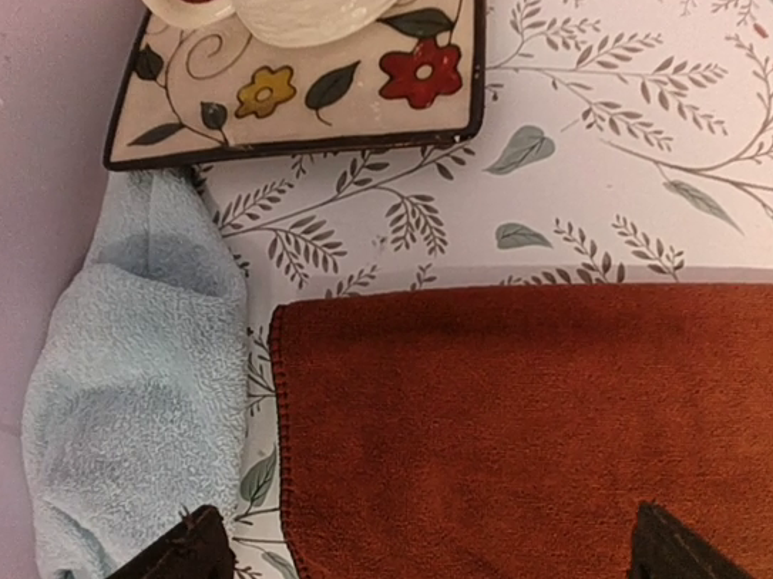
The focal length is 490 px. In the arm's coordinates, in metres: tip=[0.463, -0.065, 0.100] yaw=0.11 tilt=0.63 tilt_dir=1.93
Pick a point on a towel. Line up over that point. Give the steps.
Towel: pixel (479, 436)
Going straight down, the gripper lands at: (471, 462)
Gap right in the image ≈ 0.002 m
Gap up in the image ≈ 0.011 m
Image right, in the arm's axes = (cos(yaw), sin(yaw)) = (cos(0.11), sin(0.11)) = (0.994, 0.110)
Image up, in the arm's axes = (-sin(yaw), cos(yaw)) = (-0.110, 0.994)
Move = gap right * image right + gap up * image up = 0.002 * (0.994, 0.110) + 0.011 * (-0.110, 0.994) = (0.001, 0.011) m
New position = tip + move = (0.463, -0.065) + (0.001, 0.011) = (0.464, -0.054) m
Length of the move = sqrt(0.001^2 + 0.011^2) = 0.011 m
Lined up before the move (within 0.02 m)? 0.011 < 0.02, so yes
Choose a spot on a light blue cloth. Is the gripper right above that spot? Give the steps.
Light blue cloth: pixel (134, 428)
Going straight down, the gripper lands at: (471, 462)
Gap right in the image ≈ -0.145 m
Gap up in the image ≈ 0.006 m
Image right, in the arm's axes = (cos(yaw), sin(yaw)) = (cos(0.11), sin(0.11)) = (0.994, 0.110)
Image up, in the arm's axes = (-sin(yaw), cos(yaw)) = (-0.110, 0.994)
Move = gap right * image right + gap up * image up = -0.145 * (0.994, 0.110) + 0.006 * (-0.110, 0.994) = (-0.145, -0.010) m
New position = tip + move = (0.463, -0.065) + (-0.145, -0.010) = (0.318, -0.075) m
Length of the move = sqrt((-0.145)^2 + (-0.010)^2) = 0.145 m
Lined up (within 0.02 m)? 0.145 >= 0.02, so no
